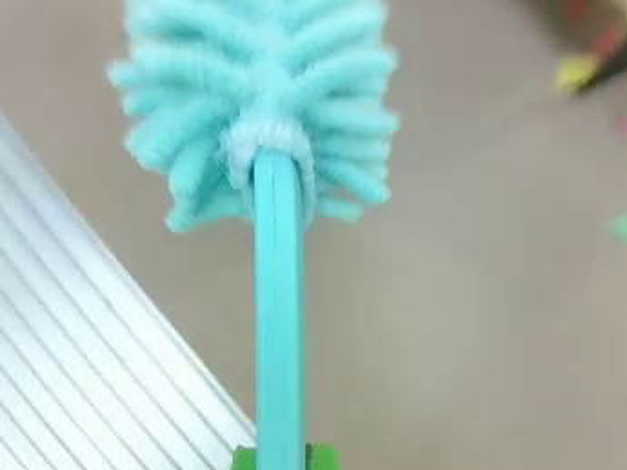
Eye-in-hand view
What's the camera depth reading for point column 573, row 294? I'd say 53.4 cm.
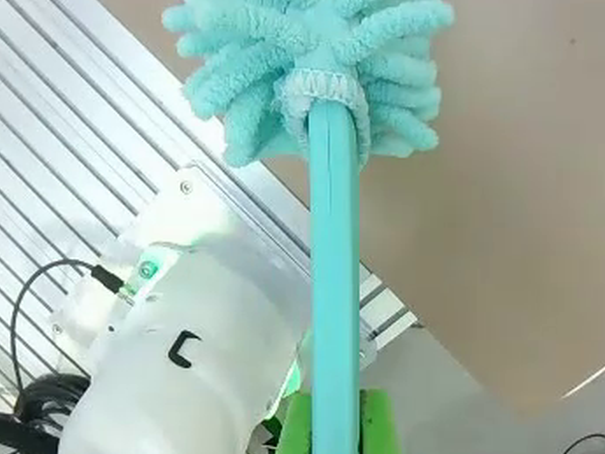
What's the camera depth reading for point column 404, row 383? I'd say 141.5 cm.
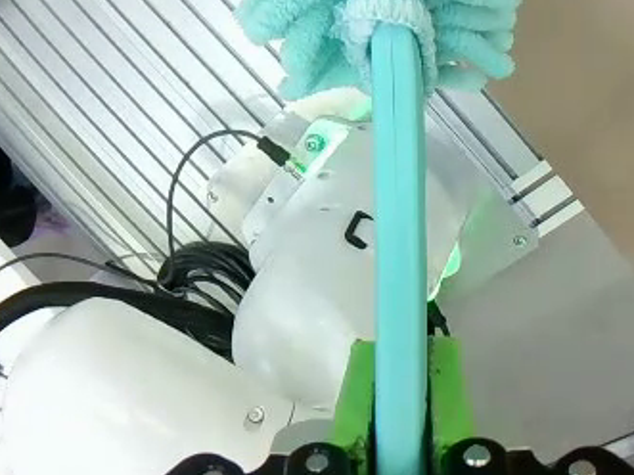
What's the camera depth reading for point column 487, row 315? I'd say 153.4 cm.
